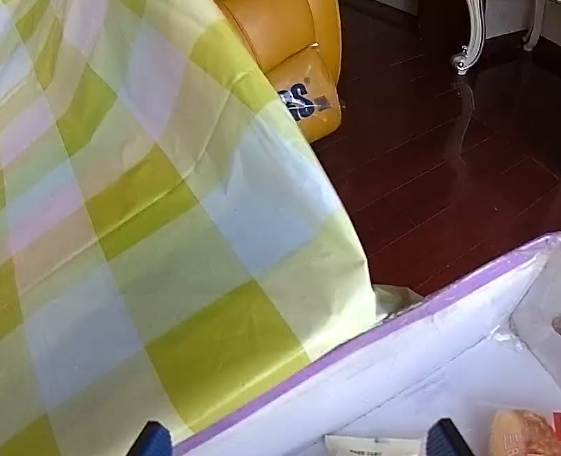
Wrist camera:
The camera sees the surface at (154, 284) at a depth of 191 mm.
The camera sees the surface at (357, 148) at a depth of 1152 mm.
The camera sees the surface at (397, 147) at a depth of 1133 mm.
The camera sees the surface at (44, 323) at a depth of 189 mm.
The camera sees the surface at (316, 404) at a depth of 210 mm.
